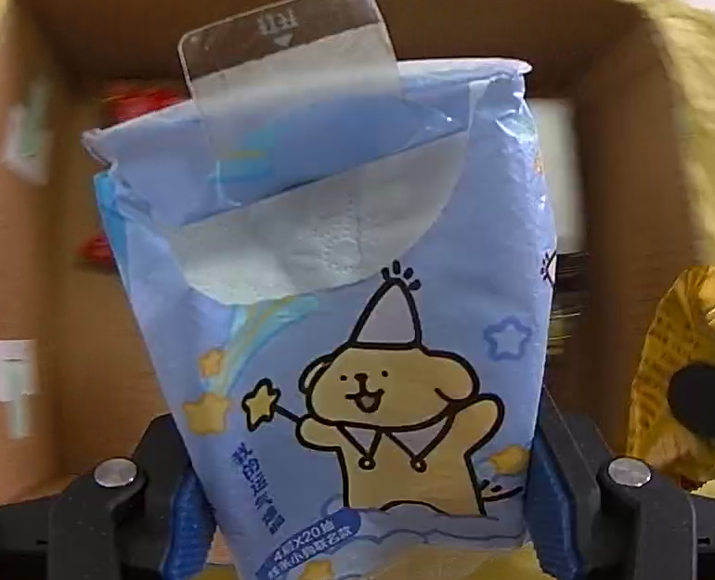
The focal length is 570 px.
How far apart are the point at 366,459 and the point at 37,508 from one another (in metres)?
0.056

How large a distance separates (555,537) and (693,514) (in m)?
0.021

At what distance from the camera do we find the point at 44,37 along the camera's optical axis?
9.47 inches

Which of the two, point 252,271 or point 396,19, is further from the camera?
point 396,19

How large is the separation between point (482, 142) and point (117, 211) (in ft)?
0.183

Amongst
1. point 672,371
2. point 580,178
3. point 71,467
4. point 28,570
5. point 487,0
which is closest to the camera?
point 28,570

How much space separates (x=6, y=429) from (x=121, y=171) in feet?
0.690

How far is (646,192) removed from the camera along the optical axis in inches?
10.66

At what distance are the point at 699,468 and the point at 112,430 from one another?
277 millimetres

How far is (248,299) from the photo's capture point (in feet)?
0.274

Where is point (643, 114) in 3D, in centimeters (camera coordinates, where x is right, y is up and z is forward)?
(15.2, 8.9, 26.5)

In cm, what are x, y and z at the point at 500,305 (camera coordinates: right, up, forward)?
(2.2, -0.3, 8.6)

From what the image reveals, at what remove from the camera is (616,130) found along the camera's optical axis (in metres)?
0.291

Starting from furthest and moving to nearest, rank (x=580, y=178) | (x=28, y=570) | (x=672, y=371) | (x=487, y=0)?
(x=580, y=178) > (x=487, y=0) > (x=672, y=371) > (x=28, y=570)

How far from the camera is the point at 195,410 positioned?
3.41 inches

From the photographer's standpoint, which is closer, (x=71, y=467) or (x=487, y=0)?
(x=487, y=0)

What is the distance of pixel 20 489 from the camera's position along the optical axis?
23.0cm

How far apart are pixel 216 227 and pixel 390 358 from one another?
1.31 inches

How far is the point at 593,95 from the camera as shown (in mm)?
307

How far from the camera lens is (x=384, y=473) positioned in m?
0.096

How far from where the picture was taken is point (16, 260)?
0.240m

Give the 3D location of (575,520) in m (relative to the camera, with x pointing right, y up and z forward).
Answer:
(0.031, -0.035, 0.075)

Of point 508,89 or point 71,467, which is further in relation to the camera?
point 71,467
